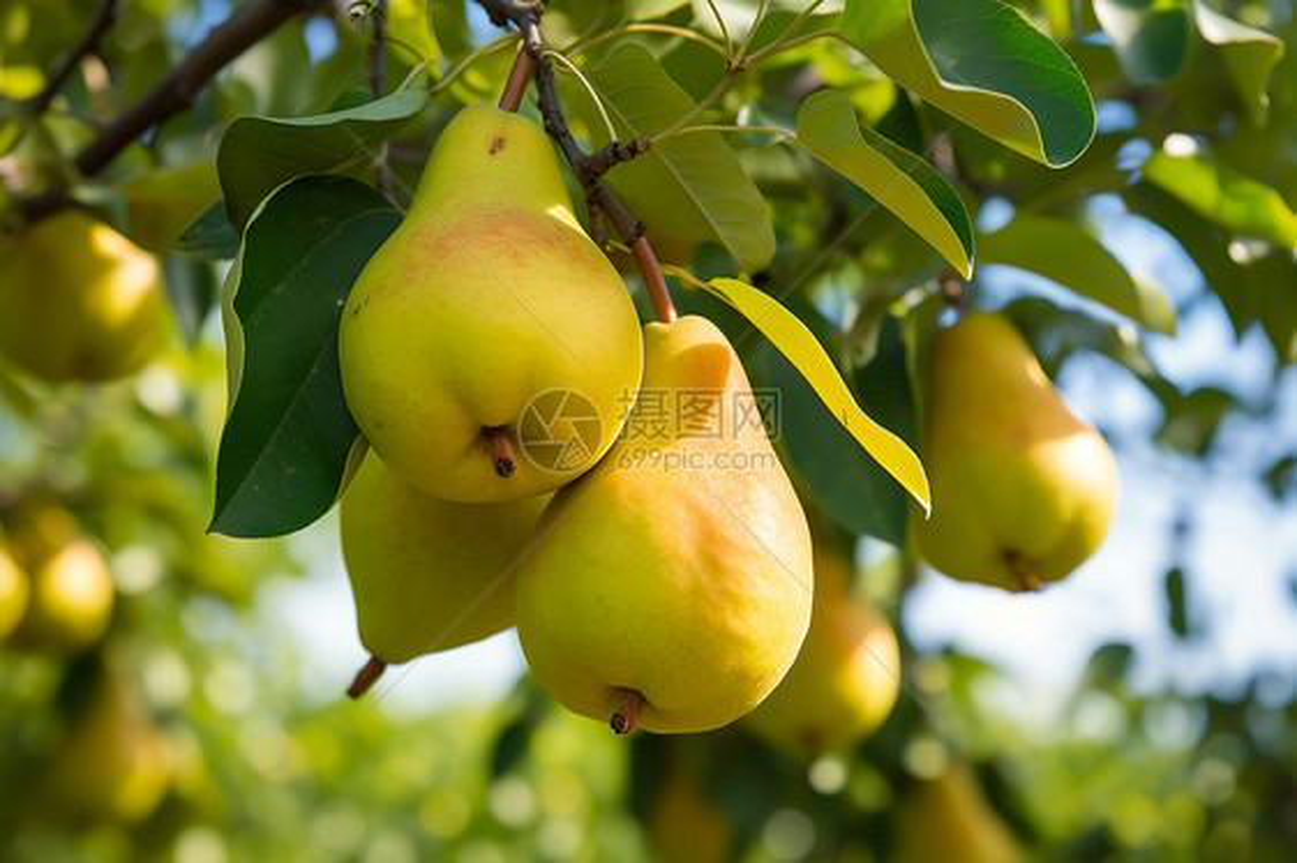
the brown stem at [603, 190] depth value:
47.8 cm
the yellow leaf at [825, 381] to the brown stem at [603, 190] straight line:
8.0 cm
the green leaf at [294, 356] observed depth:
46.8 cm
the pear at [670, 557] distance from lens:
42.5 cm
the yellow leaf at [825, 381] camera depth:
44.5 cm
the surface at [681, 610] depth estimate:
42.1 cm
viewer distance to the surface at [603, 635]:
42.1 cm
